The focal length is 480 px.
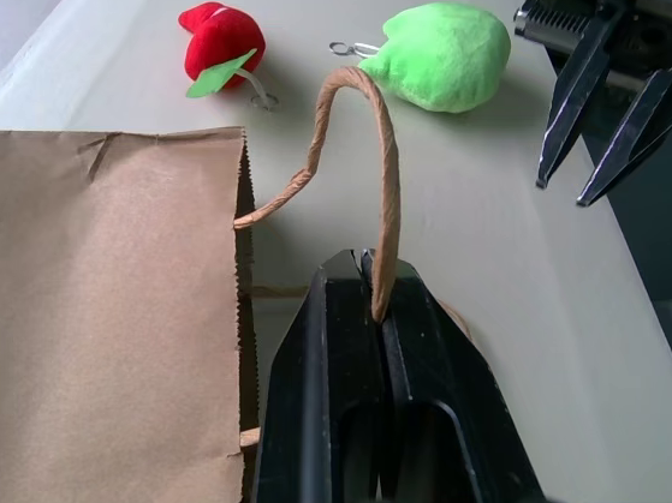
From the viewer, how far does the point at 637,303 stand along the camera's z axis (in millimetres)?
230

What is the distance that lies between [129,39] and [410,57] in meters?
0.182

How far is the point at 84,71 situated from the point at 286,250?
178 mm

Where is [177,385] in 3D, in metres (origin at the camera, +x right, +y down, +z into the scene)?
(-0.037, 0.031, 0.110)

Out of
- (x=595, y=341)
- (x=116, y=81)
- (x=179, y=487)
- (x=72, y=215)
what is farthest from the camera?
(x=116, y=81)

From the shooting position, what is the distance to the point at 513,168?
0.274m

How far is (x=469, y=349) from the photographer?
0.224 ft

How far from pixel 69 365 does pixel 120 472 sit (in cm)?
3.3

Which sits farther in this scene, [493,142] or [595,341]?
[493,142]

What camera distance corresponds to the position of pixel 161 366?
11.4 centimetres

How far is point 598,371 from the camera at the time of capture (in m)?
0.206

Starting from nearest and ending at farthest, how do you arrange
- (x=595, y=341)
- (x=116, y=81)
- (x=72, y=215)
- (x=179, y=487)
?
(x=179, y=487)
(x=72, y=215)
(x=595, y=341)
(x=116, y=81)

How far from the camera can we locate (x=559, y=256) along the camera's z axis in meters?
0.241

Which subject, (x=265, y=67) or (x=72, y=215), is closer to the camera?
(x=72, y=215)

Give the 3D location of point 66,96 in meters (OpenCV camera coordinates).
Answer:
(-0.153, -0.088, 0.262)

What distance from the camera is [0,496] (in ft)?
0.332

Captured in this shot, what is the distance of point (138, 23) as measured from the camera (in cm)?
31.5

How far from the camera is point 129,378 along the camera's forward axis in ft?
0.368

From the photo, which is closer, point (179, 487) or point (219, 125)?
point (179, 487)

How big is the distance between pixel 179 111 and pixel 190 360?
195 millimetres

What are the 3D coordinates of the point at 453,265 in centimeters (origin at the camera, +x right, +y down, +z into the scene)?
(5.6, 0.7, 23.0)

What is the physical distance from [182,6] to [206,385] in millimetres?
316

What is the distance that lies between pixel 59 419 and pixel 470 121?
26.6 centimetres
